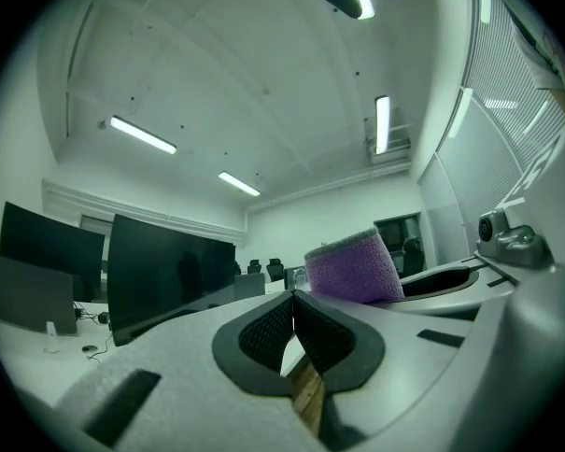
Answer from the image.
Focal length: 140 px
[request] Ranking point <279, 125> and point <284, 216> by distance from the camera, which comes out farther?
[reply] Point <284, 216>
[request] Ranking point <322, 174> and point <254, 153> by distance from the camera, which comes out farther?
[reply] Point <322, 174>
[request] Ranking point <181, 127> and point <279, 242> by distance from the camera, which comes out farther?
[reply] Point <279, 242>
